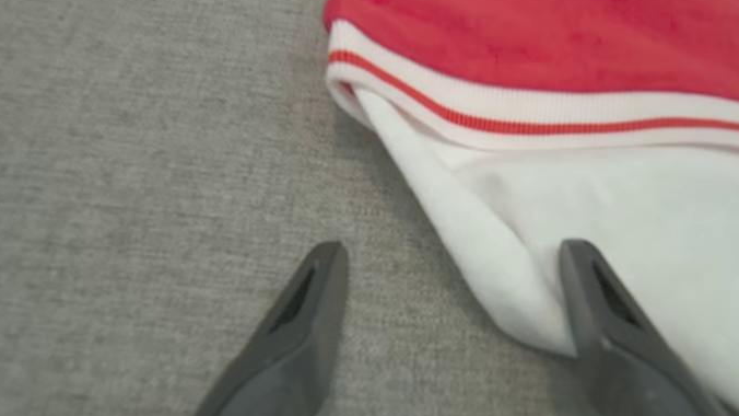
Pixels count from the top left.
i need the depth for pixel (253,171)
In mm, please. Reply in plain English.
Approximately 116 millimeters.
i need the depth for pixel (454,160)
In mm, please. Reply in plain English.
Approximately 115 millimeters.
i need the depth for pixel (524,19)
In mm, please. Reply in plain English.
Approximately 131 millimeters.
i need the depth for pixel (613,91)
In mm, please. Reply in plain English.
Approximately 118 millimeters.
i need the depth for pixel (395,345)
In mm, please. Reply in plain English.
Approximately 99 millimeters.
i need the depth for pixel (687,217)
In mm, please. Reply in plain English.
Approximately 100 millimeters.
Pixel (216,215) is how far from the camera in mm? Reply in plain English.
It's roughly 111 millimeters from the lens.
